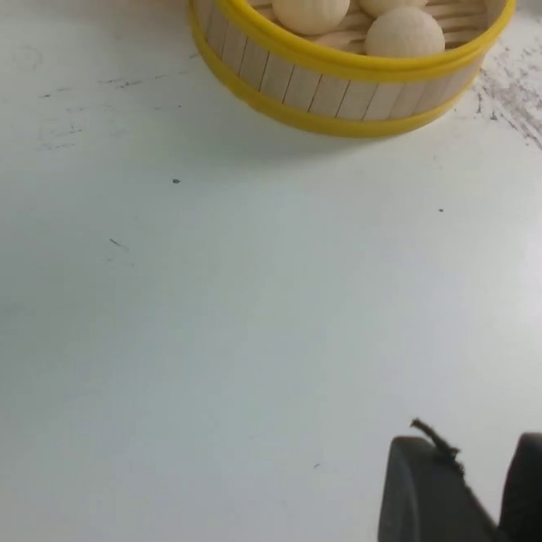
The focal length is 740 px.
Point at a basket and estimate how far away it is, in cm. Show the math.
Pixel: (333, 91)
Edge pixels: (210, 68), (479, 68)
Size in the image = 479 - 210 = 269 px
True size ~ 18.1 cm
Depth = focal length * true size / size in the image = 740 * 18.1 / 269 = 49.8 cm
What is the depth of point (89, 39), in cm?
53.6
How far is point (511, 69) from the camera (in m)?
0.563
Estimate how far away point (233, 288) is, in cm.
45.4
